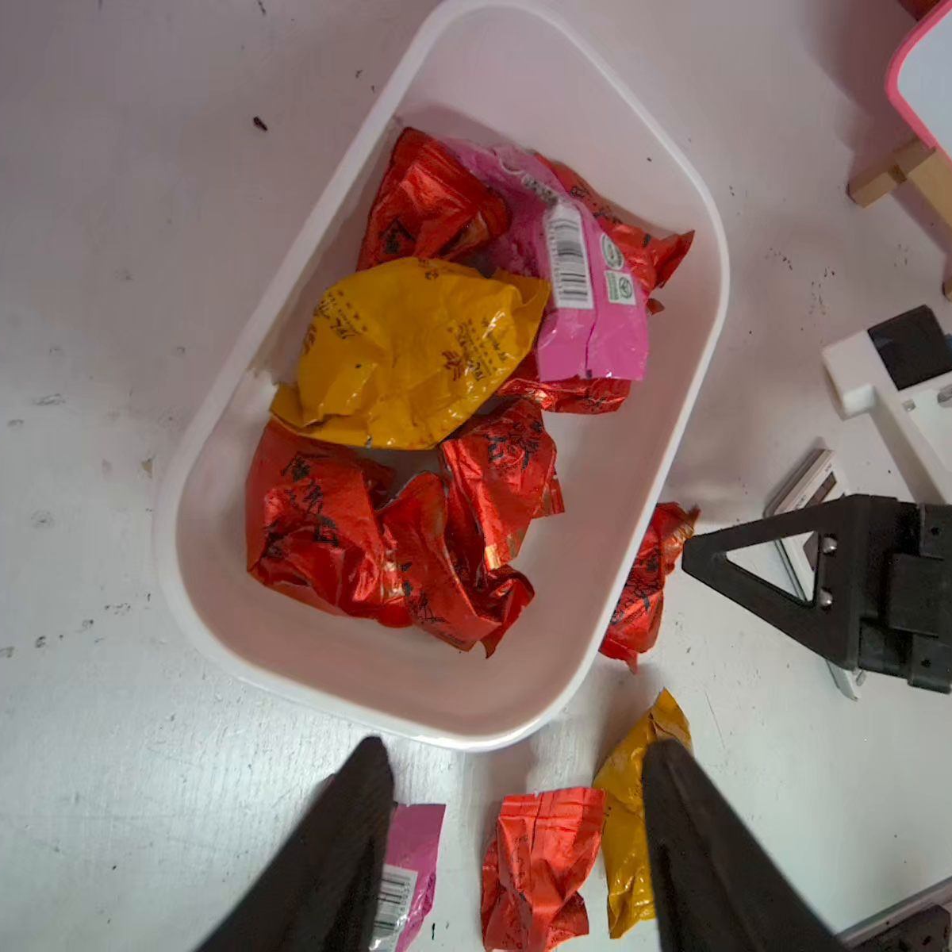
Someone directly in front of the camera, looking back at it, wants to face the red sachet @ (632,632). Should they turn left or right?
Left

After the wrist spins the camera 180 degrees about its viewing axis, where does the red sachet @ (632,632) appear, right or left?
Left

